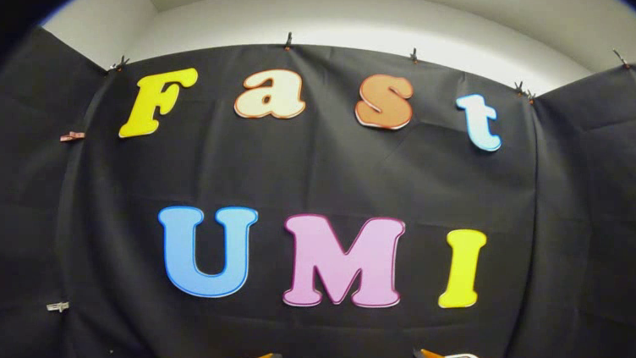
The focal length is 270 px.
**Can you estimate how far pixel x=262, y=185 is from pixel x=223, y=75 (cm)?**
50.8 cm

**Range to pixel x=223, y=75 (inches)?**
34.9 in

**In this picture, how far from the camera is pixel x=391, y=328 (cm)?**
68.8 cm

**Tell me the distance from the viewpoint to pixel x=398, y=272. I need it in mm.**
735 mm

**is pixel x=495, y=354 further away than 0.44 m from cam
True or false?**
True

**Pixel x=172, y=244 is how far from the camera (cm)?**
74.1 cm

